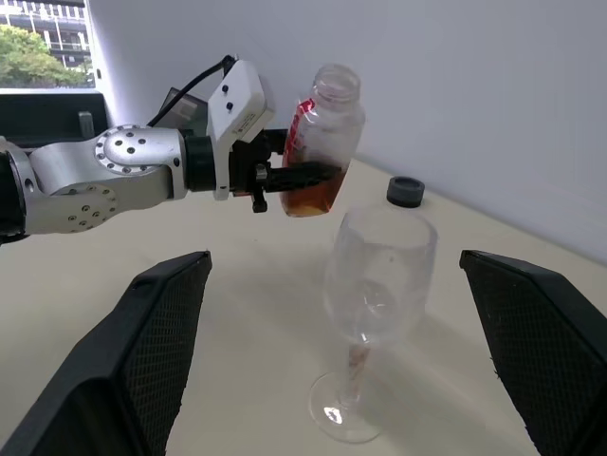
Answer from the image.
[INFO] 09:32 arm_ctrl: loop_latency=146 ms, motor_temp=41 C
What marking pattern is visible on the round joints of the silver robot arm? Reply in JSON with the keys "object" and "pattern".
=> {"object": "robot arm joint", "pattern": "dark dots arranged in a ring"}
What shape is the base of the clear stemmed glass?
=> A flat, round disc
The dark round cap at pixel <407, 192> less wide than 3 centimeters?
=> Nope
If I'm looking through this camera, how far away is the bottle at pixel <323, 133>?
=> 30.6 centimeters
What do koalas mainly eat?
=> Koalas mainly eat eucalyptus leaves.
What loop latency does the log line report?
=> The log line reports a loop latency of 146 ms.
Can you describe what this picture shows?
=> A silver robot arm holds a clear bottle of amber liquid above a pale table, near a clear stemmed glass and a black cap, with two black gripper fingers in the foreground.
